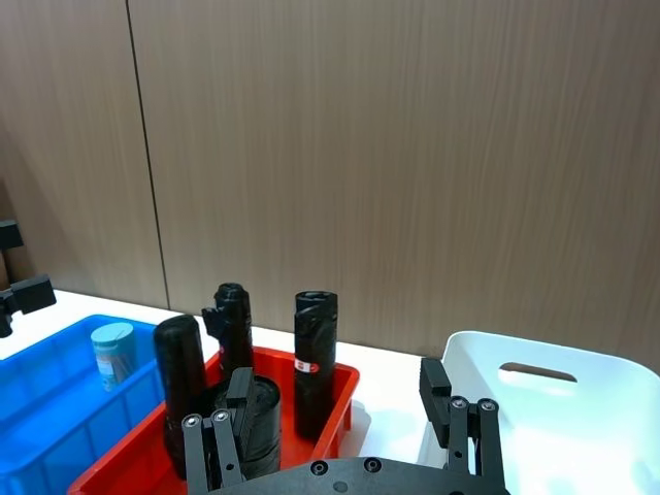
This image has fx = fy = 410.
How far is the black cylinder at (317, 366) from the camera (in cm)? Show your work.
True size ≈ 4.1 cm
Edges: (295, 366), (333, 366)
Size in the image = 333 - 295 = 38 px
Distance from the camera = focal length × true size / size in the image = 410 × 4.1 / 38 = 44.2 cm
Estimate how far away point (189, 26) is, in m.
0.576
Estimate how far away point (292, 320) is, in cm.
67.4
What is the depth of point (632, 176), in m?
0.457
